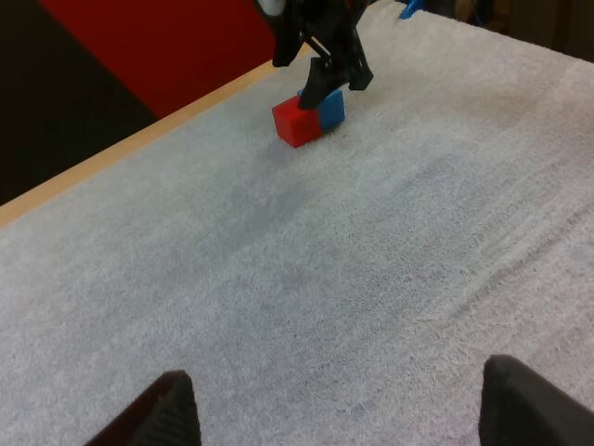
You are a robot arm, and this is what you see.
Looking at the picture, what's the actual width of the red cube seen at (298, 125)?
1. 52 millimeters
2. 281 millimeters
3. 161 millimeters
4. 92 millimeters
1
